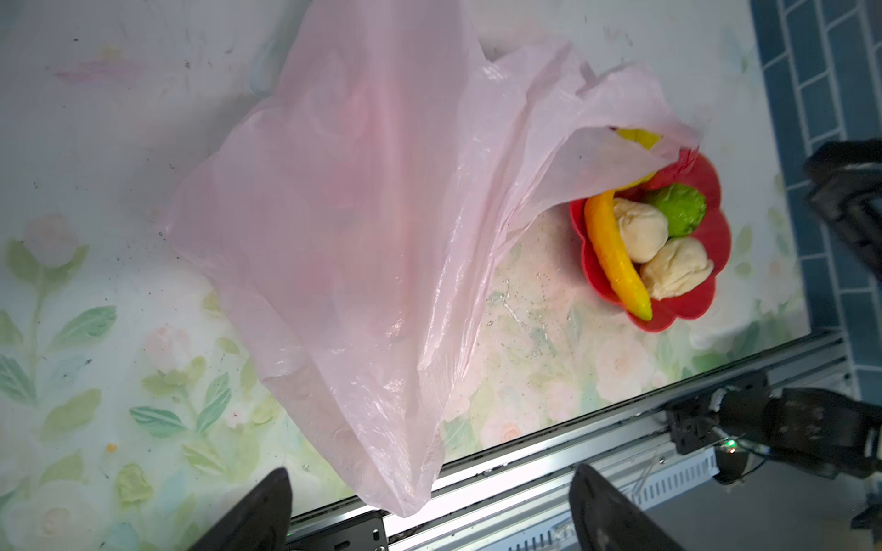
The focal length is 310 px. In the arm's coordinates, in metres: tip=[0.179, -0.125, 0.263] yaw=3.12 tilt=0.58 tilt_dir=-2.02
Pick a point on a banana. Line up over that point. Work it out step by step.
Banana: at (616, 253)
Where the gripper would land: (379, 394)
Offset right in the picture ≈ 0.290 m
Offset up in the picture ≈ 0.121 m
Picture right, in the arm's axes = (cos(yaw), sin(yaw)) = (cos(3.12), sin(3.12)) = (-1.000, 0.022)
Picture up, in the arm's axes = (-sin(yaw), cos(yaw)) = (-0.022, -1.000)
Move = offset right · picture right + offset up · picture up = 0.290 · (-1.000, 0.022) + 0.121 · (-0.022, -1.000) = (-0.293, -0.115) m
Goal = tip + move = (0.179, -0.125) + (-0.293, -0.115) = (-0.114, -0.240) m
Length of the move = √((-0.293)² + (-0.115)²) = 0.315 m
Lined up already (within 0.02 m)? 0.315 ≥ 0.02, so no
